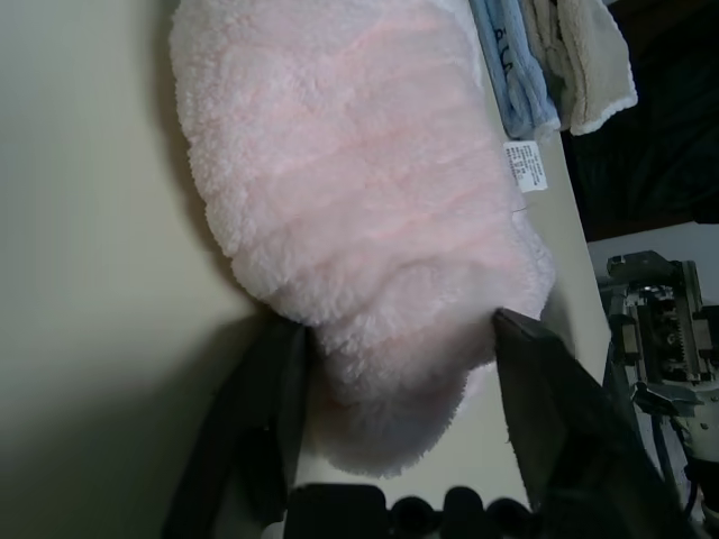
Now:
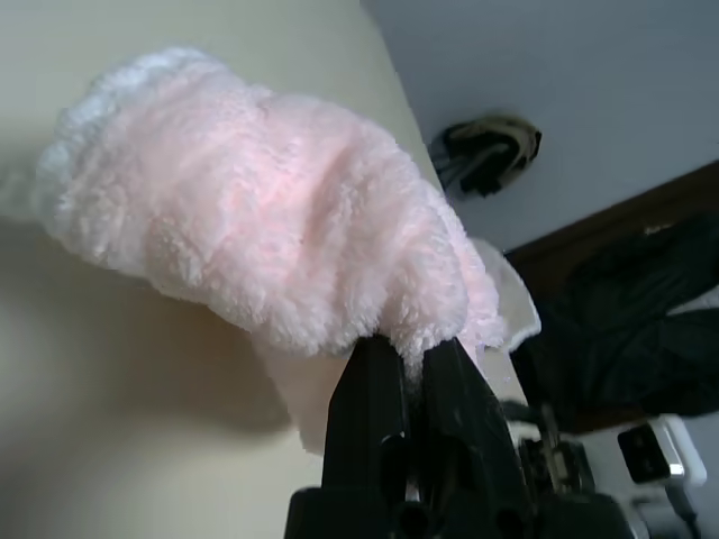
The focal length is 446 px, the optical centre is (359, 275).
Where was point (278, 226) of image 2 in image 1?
moved
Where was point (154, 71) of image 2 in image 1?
out of view
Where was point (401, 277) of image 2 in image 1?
moved
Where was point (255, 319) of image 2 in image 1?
moved
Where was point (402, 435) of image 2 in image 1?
on the gripper
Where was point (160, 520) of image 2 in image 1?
out of view
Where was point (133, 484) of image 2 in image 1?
out of view
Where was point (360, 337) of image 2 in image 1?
moved
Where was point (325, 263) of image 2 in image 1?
moved
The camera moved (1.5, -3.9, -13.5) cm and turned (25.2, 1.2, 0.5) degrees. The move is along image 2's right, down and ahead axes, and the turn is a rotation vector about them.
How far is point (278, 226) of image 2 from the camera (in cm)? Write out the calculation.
Same point in image 1: it moved, so can't triangulate
Depth: about 10.3 cm
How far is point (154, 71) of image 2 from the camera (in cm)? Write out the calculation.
Same point in image 1: out of view, so can't triangulate
Depth: about 10.6 cm
